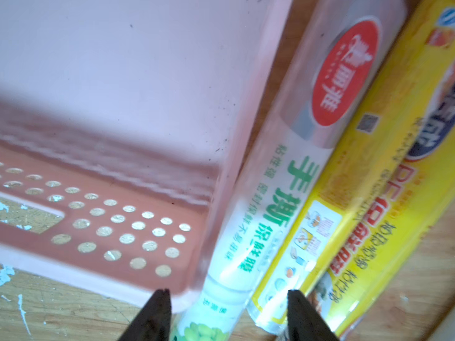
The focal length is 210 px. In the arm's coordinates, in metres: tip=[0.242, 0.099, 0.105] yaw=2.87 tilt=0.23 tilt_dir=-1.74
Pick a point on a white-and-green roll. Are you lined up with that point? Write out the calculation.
White-and-green roll: at (267, 221)
Where the gripper would land: (236, 249)
Offset right in the image ≈ 0.020 m
Offset up in the image ≈ 0.019 m
Image right, in the arm's axes = (cos(yaw), sin(yaw)) = (cos(2.87), sin(2.87)) = (-0.963, 0.268)
Image up, in the arm's axes = (-sin(yaw), cos(yaw)) = (-0.268, -0.963)
Move = offset right · image right + offset up · image up = 0.020 · (-0.963, 0.268) + 0.019 · (-0.268, -0.963) = (-0.024, -0.013) m
Goal = tip + move = (0.242, 0.099) + (-0.024, -0.013) = (0.218, 0.086) m
Length of the move = √((-0.024)² + (-0.013)²) = 0.027 m
Lined up (within 0.02 m)? 0.027 ≥ 0.02, so no
